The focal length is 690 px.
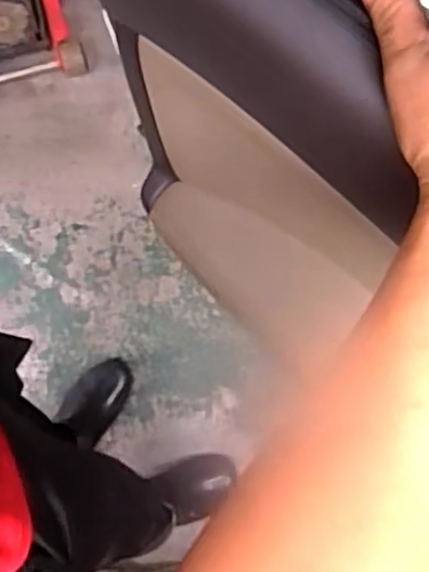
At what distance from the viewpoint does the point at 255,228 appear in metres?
0.560

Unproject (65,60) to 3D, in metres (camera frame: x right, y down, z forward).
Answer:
(-0.309, -0.467, 1.374)

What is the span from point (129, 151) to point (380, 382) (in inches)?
47.16

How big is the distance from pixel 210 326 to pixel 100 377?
232 millimetres

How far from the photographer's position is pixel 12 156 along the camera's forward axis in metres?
1.401

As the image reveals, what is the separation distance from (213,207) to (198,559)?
0.337 m

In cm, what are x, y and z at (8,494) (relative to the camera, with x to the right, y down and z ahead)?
(-15.3, 15.1, 55.1)

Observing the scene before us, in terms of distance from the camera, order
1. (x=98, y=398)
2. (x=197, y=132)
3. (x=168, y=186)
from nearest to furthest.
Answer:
(x=197, y=132) < (x=168, y=186) < (x=98, y=398)

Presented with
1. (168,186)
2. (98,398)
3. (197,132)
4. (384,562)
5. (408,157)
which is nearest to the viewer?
(384,562)

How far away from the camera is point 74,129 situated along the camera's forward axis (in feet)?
4.580

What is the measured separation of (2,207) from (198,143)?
100.3 cm

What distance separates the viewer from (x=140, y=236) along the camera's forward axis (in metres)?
1.395

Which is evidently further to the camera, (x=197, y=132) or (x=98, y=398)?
(x=98, y=398)

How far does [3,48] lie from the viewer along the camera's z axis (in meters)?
1.351

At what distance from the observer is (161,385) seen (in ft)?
4.671

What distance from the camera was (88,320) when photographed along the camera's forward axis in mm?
1397

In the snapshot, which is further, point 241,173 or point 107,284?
point 107,284

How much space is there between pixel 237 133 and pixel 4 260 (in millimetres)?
1067

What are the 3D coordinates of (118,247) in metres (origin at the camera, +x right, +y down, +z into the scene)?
(-0.192, -0.081, 1.396)

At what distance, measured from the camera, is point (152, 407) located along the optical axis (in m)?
1.425

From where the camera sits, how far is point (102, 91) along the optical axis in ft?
4.534

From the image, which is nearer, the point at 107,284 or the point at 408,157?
the point at 408,157
